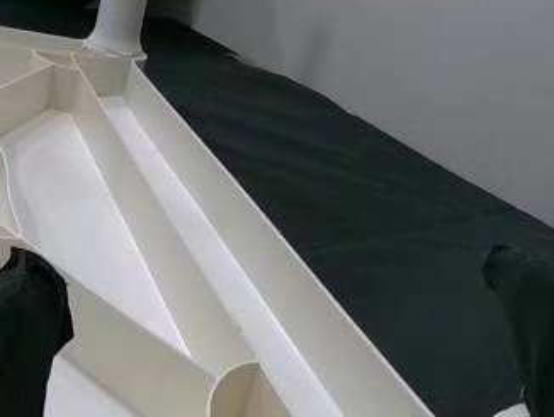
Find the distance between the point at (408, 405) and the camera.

244 mm

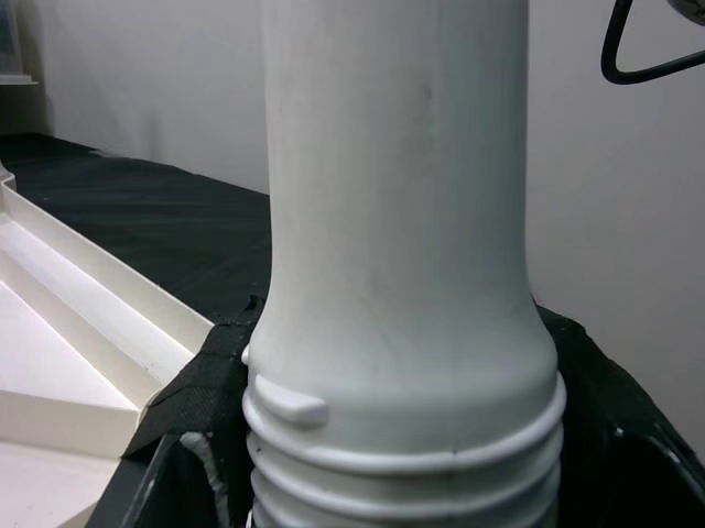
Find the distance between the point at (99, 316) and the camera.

302 mm

